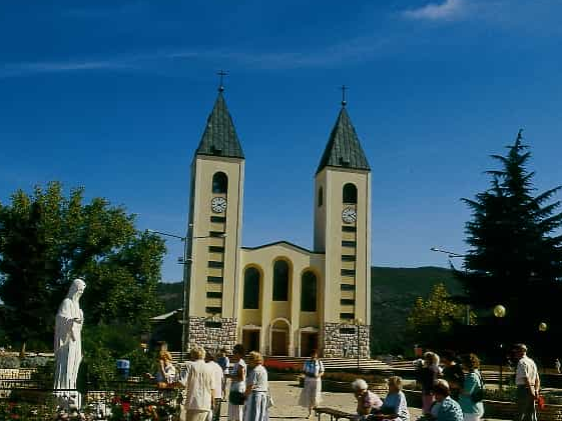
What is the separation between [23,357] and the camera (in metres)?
29.4

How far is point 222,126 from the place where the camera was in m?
62.1

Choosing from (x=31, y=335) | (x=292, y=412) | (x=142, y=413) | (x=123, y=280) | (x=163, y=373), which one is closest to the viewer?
(x=142, y=413)

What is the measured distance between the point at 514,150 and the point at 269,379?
19480 mm

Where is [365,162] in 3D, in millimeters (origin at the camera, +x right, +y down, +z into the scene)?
(7333, -4194, 62686)

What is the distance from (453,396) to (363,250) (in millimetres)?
46100

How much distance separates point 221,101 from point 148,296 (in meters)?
19.0

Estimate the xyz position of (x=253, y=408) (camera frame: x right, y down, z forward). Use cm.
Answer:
(-46, 338, 1205)

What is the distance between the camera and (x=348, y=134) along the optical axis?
64.5 meters

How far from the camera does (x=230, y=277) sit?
57.2 m

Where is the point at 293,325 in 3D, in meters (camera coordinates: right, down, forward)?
(0.99, 9.57, 59.00)

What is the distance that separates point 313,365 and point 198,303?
131 ft

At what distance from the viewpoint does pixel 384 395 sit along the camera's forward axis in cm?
2596

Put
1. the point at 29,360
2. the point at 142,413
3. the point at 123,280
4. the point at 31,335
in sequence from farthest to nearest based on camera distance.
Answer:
the point at 123,280
the point at 31,335
the point at 29,360
the point at 142,413

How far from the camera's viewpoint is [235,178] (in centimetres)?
5960

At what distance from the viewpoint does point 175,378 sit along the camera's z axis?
1749cm

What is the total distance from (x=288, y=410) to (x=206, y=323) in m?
37.1

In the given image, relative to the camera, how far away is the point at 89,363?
19006 millimetres

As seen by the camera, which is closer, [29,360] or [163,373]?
[163,373]

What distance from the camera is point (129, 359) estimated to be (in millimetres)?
23103

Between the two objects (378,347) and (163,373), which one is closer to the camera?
(163,373)

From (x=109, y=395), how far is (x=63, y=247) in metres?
45.7
